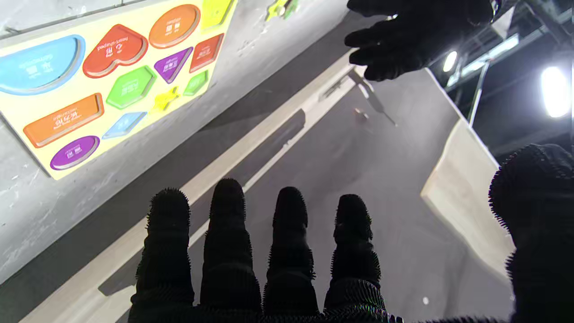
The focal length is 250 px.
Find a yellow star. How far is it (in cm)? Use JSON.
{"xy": [166, 98], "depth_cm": 32.1}
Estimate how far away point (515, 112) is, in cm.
276.1
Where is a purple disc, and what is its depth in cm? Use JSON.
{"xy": [78, 149], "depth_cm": 25.5}
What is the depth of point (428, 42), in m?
0.239
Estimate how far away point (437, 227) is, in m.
0.818
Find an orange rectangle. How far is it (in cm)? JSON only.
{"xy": [60, 122], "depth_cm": 20.6}
